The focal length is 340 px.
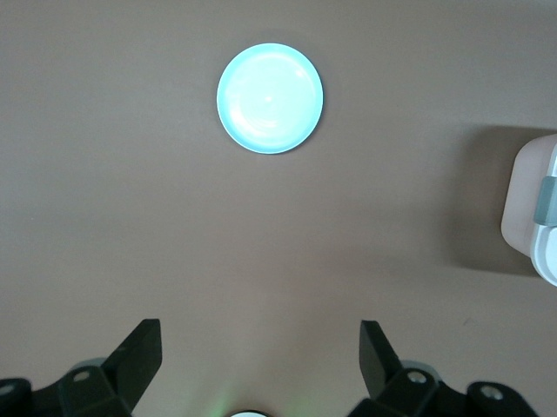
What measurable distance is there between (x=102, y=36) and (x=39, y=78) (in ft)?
0.485

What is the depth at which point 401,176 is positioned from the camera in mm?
597

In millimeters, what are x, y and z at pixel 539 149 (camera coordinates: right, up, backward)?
(383, 93, -497)

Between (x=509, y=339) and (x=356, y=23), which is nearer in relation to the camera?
(x=356, y=23)

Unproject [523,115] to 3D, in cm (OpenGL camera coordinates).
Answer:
(40.7, 16.4, -56.2)

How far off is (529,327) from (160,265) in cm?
70.8

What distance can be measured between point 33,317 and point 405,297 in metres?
0.769

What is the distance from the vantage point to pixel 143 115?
62.2 cm

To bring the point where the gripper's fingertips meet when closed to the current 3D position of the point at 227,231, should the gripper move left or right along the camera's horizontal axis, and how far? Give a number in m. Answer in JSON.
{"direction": "left", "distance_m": 0.092}

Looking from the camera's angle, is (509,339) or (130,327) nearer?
(509,339)

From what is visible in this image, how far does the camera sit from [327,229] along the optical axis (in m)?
0.625

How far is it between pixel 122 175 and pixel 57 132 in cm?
15.0

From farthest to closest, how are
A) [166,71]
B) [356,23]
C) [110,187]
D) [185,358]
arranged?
[185,358]
[110,187]
[166,71]
[356,23]

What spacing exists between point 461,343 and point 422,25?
0.577m

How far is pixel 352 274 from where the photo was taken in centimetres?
63.4

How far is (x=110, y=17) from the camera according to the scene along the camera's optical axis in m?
0.599

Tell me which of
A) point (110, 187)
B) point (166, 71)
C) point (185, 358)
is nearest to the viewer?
point (166, 71)

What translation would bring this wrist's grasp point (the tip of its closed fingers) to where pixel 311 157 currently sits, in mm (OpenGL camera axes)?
(64, 160, -442)

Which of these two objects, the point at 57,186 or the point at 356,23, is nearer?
the point at 356,23

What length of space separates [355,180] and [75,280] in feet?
1.963

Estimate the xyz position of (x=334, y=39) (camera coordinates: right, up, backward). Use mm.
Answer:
(91, 295, -571)

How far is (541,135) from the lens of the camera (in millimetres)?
564

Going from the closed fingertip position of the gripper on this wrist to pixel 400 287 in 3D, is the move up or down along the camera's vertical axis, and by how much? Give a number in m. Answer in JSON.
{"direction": "down", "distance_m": 0.080}

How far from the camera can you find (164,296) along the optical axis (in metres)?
0.677

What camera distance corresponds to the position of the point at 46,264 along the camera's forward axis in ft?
2.267

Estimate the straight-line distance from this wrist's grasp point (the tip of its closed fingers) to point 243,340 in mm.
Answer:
552

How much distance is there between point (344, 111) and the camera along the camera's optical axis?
1.931ft
